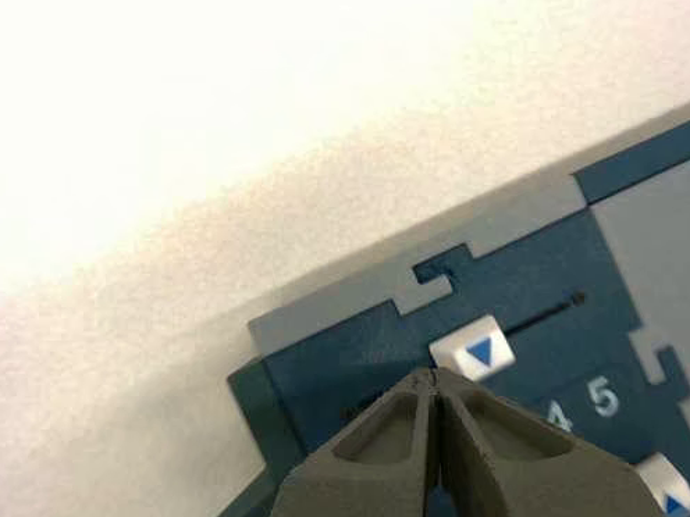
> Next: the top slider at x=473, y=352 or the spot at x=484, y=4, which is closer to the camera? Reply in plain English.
Depth-wise, of the top slider at x=473, y=352 and the spot at x=484, y=4, the nearer is the top slider at x=473, y=352.
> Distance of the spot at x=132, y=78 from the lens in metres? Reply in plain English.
Seen from the camera, the spot at x=132, y=78 lies at a depth of 0.25 m.
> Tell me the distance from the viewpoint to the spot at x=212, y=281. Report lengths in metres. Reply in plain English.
The spot at x=212, y=281 has a depth from the camera of 0.24 m.
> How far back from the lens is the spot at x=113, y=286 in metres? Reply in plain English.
The picture puts the spot at x=113, y=286 at a depth of 0.24 m.
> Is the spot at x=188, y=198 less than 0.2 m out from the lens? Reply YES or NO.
NO
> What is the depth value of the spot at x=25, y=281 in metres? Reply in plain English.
The spot at x=25, y=281 appears at a camera distance of 0.24 m.
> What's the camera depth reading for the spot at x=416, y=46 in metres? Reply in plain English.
The spot at x=416, y=46 is at a depth of 0.26 m.
